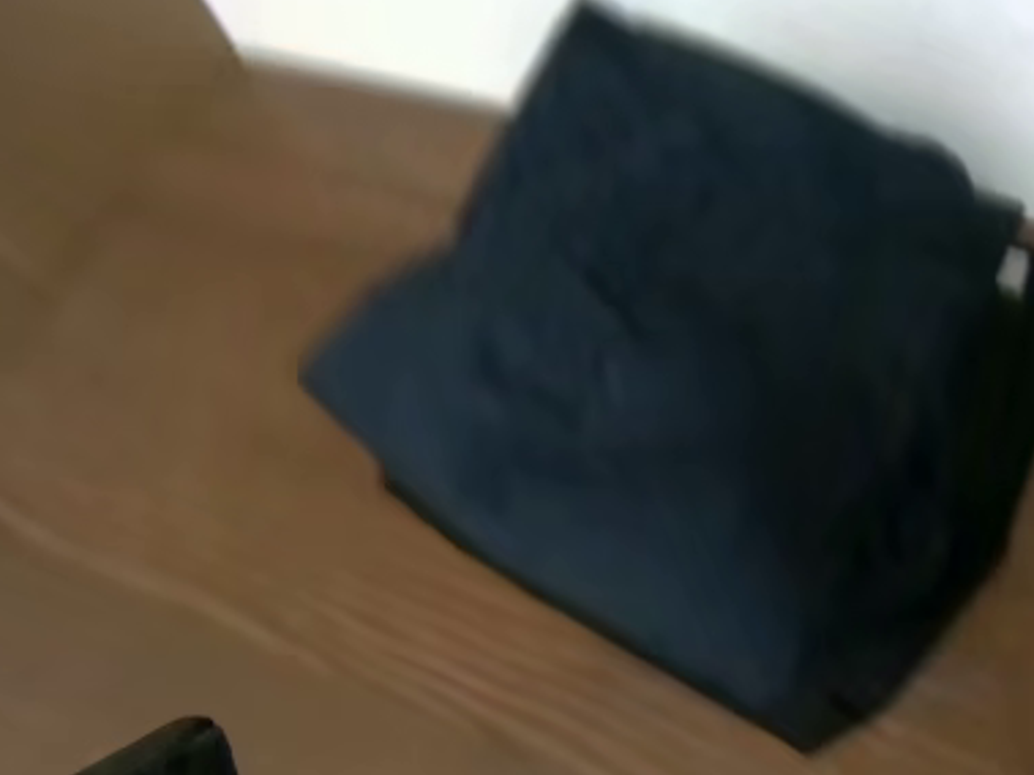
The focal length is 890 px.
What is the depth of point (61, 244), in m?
0.543
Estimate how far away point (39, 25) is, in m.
0.492
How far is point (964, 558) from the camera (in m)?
0.377
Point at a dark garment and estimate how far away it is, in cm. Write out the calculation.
Position in the image: (686, 391)
Edge pixels: (481, 181), (988, 564)
Apparent size = sqrt((988 - 481)^2 + (564 - 181)^2) = 635 px
Real size ≈ 29.0 cm
Depth = focal length * real size / apparent size = 890 * 29.0 / 635 = 40.6 cm
